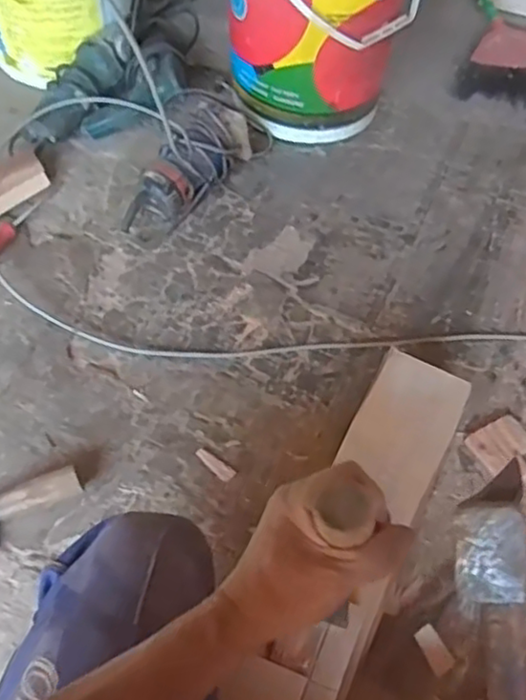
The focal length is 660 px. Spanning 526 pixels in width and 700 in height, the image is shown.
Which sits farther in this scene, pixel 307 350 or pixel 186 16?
pixel 186 16

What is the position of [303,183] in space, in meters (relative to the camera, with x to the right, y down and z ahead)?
(0.071, -0.267, 1.115)

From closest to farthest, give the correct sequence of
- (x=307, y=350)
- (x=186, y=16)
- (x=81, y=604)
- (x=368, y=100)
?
(x=81, y=604)
(x=307, y=350)
(x=368, y=100)
(x=186, y=16)

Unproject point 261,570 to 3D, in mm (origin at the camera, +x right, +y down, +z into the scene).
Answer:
(0, 136, 390)

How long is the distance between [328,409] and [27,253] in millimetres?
511

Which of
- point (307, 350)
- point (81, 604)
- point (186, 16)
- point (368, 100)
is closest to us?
point (81, 604)

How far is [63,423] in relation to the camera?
850mm

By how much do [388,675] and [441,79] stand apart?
1.08m

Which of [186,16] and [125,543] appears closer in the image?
[125,543]

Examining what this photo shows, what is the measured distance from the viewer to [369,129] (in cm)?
122.0

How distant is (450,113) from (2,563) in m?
1.06

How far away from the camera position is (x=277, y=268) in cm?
102.0

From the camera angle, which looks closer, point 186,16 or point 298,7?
point 298,7

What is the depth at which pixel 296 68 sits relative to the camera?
1.08 metres

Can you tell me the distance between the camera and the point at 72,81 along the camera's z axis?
3.767 feet

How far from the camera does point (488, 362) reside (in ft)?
3.03

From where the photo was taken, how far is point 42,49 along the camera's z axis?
119.0 cm

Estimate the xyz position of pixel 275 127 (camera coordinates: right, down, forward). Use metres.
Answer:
(0.027, -0.374, 1.174)

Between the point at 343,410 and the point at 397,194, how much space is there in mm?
432

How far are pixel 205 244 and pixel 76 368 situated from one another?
287 millimetres

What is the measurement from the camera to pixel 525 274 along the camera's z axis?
1.02 metres

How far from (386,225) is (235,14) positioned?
0.40 meters

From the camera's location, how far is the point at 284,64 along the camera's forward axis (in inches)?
42.46
